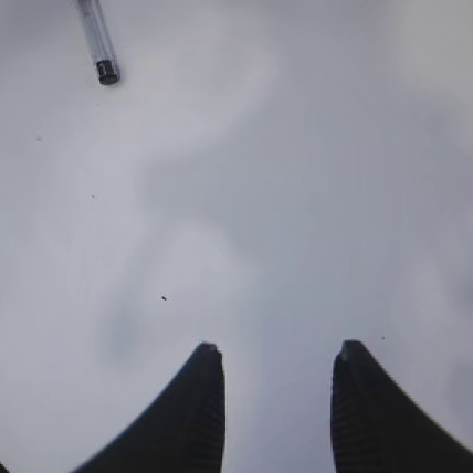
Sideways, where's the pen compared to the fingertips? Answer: I'd say 8.0 cm to the left.
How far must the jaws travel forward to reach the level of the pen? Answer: Approx. 17.4 cm.
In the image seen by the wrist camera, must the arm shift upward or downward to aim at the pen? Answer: Up in the wrist-cam view.
